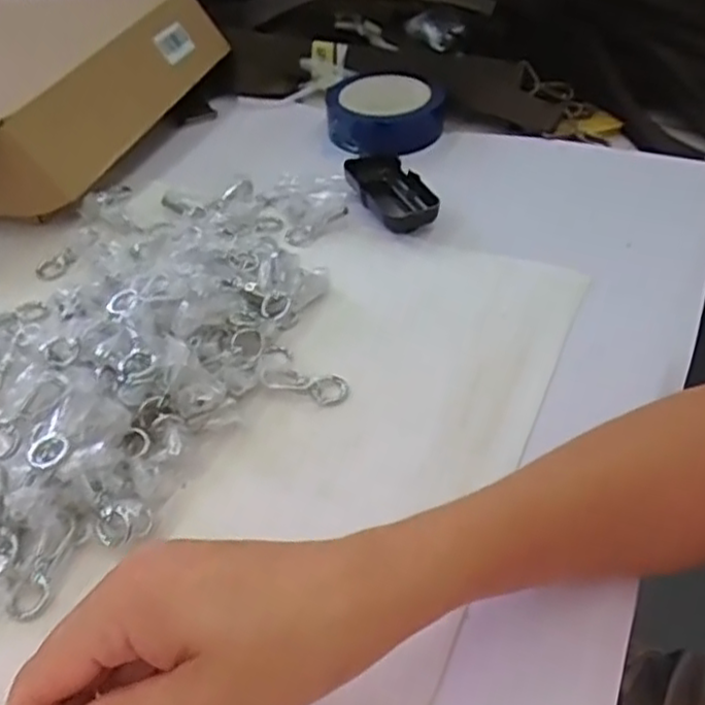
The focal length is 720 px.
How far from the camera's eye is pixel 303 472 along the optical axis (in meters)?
0.423

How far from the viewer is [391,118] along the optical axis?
0.684 metres

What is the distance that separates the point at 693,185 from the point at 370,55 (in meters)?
0.374

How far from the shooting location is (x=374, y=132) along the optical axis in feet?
2.288

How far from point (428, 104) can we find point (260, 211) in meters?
0.209

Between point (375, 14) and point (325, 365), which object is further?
point (375, 14)

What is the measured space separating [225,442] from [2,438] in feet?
0.445

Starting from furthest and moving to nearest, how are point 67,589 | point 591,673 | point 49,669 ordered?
point 67,589
point 591,673
point 49,669

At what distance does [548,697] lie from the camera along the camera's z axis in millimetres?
331

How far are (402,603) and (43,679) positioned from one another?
0.129 m

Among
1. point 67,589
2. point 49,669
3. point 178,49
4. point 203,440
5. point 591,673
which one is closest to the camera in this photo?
point 49,669

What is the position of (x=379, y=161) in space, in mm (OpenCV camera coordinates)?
(25, -174, 651)

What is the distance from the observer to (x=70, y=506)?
40.0 cm

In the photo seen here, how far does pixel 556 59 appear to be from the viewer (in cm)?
72.3

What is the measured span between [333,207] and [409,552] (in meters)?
0.390

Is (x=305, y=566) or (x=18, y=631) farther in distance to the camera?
(x=18, y=631)

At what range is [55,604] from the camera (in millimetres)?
377

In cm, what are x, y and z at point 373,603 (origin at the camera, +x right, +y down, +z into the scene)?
(0.8, 9.1, 26.0)

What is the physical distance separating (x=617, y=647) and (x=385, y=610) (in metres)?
0.148

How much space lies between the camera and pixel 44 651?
252mm

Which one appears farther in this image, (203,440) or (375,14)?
(375,14)

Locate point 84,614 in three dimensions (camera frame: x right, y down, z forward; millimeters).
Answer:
(-93, 91, 249)

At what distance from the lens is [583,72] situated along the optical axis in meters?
0.707
